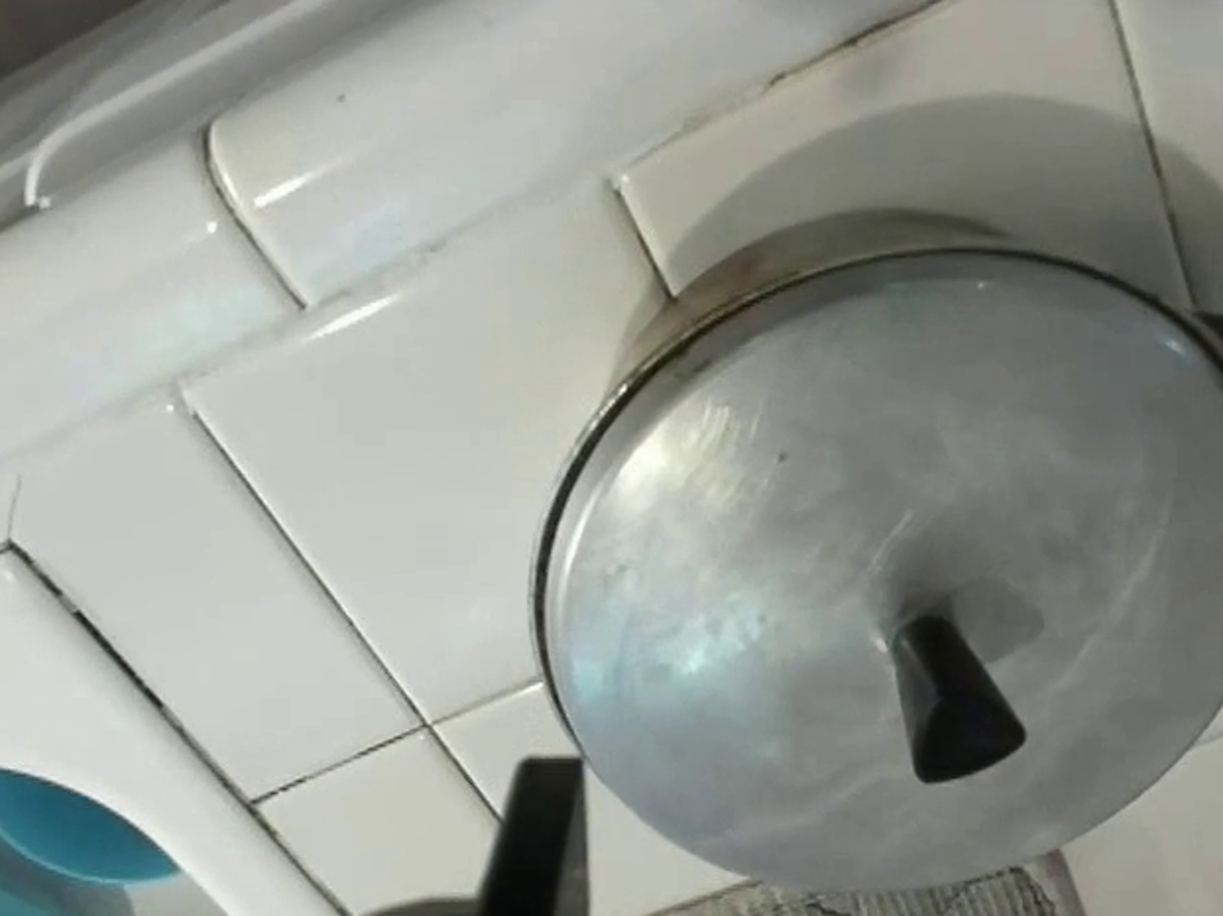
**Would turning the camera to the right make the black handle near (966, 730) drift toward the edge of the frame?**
no

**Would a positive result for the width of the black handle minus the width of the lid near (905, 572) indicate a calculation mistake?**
yes

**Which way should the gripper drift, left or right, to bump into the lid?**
right

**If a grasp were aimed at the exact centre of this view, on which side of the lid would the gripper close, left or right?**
left

